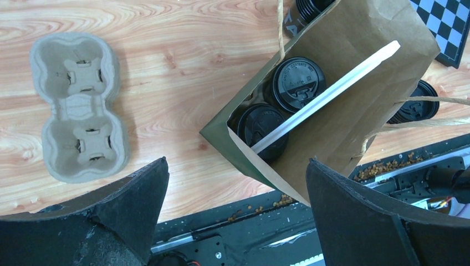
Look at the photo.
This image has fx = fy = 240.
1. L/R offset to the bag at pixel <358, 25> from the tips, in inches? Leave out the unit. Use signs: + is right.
6
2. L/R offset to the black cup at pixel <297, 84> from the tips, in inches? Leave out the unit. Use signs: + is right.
4
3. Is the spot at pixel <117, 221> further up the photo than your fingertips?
no
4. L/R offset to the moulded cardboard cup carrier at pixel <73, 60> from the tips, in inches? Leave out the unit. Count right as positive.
-10
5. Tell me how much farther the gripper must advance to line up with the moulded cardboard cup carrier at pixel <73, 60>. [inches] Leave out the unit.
10
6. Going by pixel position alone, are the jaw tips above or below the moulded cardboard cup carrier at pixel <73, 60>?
below
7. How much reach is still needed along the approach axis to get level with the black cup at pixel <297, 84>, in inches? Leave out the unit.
8
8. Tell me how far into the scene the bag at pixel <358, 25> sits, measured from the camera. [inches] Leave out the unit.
11
